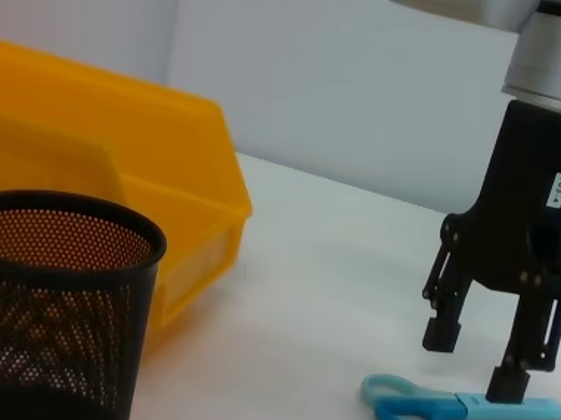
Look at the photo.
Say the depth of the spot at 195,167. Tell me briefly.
Estimated at 551 millimeters.

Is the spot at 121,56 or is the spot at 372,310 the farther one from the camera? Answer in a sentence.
The spot at 121,56 is more distant.

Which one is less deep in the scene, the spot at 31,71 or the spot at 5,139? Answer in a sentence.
I'd say the spot at 5,139.

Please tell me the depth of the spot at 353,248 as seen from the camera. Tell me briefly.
Roughly 704 millimeters from the viewpoint.

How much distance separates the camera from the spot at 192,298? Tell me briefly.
505 millimeters from the camera.

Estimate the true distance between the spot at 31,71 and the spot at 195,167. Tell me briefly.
Estimated: 120 millimeters.

